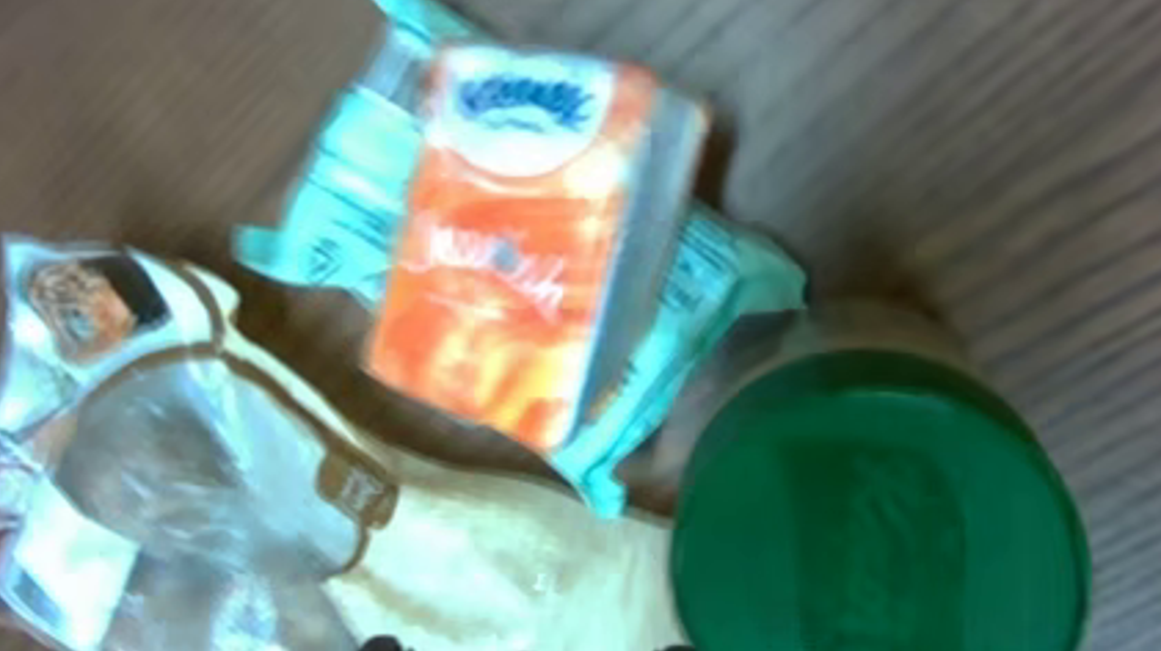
1. Which side of the white barcode sticker at [62, 583], right or left, should a spoon go if it must sit between the white barcode sticker at [62, 583] and the teal packet at [737, 279] in the picture?
Right.
2. If an object sitting exactly at the photo's centre swapped places with the white barcode sticker at [62, 583], which way would the white barcode sticker at [62, 583] move, left or right?
Right.
